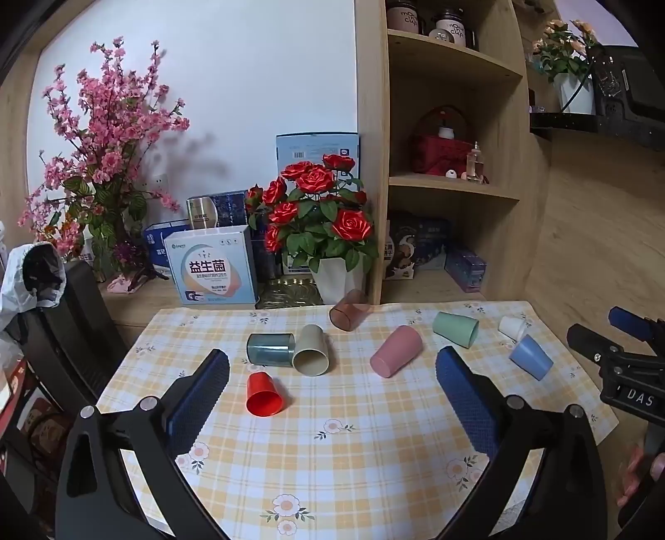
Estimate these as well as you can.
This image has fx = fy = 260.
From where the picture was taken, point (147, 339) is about 55.9 centimeters away.
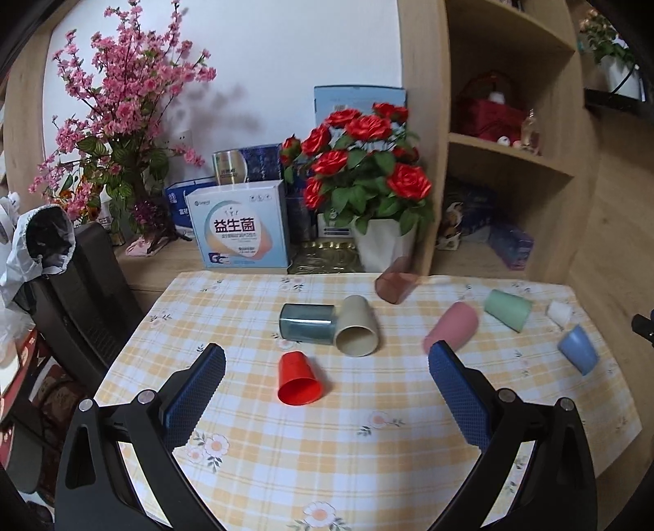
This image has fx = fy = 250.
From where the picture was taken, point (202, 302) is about 55.3 centimeters away.
